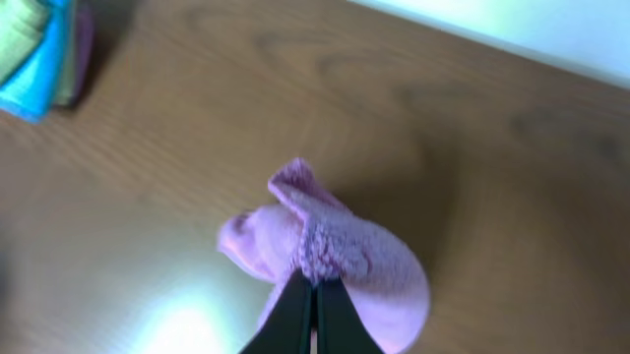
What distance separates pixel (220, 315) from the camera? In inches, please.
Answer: 13.7 in
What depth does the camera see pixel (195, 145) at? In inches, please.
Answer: 15.6 in
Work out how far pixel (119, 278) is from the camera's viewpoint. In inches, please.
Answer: 14.4 in
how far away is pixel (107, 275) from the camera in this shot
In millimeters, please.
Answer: 369 mm
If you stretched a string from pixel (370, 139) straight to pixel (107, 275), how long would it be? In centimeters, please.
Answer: 34.7 cm
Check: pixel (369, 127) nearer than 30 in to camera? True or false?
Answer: true
